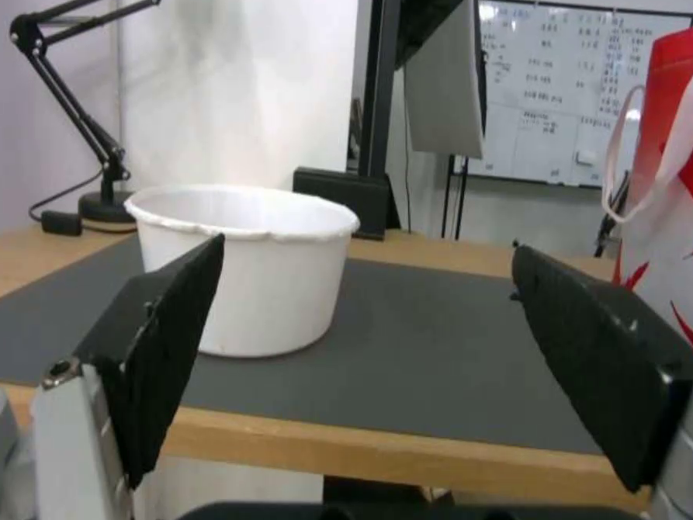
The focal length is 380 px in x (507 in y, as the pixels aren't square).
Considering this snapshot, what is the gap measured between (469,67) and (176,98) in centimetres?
135.8

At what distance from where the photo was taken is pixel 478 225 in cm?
312.3

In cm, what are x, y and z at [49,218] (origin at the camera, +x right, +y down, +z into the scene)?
(-47.5, -5.0, 58.6)

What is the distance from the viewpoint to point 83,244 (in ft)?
1.851

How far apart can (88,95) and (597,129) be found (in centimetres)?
317.6

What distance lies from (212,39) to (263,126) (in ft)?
0.595

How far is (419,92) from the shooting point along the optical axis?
2.008 m

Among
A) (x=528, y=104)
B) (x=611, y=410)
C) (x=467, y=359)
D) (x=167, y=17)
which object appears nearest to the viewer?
(x=611, y=410)

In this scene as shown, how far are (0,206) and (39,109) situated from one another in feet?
0.667

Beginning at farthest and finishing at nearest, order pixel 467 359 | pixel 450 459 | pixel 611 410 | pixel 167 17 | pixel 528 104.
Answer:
1. pixel 528 104
2. pixel 167 17
3. pixel 467 359
4. pixel 450 459
5. pixel 611 410

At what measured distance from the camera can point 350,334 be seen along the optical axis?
0.417m

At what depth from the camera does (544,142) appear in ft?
9.258

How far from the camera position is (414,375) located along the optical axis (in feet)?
1.197

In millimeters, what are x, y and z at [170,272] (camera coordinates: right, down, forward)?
(-48, 2, 101)

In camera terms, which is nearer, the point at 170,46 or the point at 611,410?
the point at 611,410

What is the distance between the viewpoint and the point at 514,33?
2.651 m

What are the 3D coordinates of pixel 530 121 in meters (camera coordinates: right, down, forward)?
(1.354, -0.766, 2.788)

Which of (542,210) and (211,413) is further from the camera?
(542,210)

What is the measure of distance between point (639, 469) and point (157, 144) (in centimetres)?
98.3

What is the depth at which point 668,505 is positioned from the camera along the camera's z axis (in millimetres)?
77

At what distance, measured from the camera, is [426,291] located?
56.6 centimetres

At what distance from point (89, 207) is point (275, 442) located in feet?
1.988

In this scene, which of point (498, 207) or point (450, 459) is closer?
point (450, 459)
